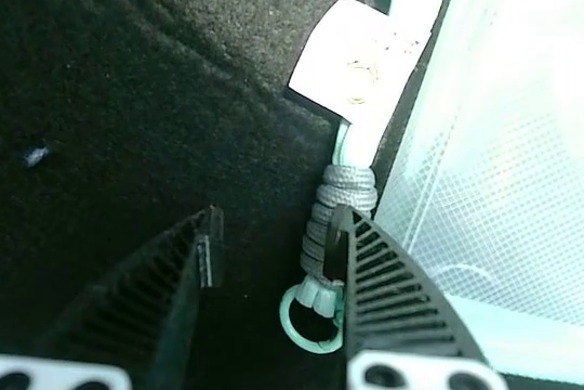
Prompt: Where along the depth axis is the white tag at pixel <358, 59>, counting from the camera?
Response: The camera is 141 millimeters from the white tag at pixel <358, 59>.

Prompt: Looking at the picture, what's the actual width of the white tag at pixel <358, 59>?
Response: Around 31 millimeters across.

